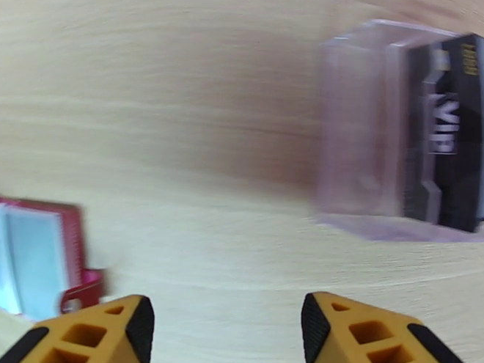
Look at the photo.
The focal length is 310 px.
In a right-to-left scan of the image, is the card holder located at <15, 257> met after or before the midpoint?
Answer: after
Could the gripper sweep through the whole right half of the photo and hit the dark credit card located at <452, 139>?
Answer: yes
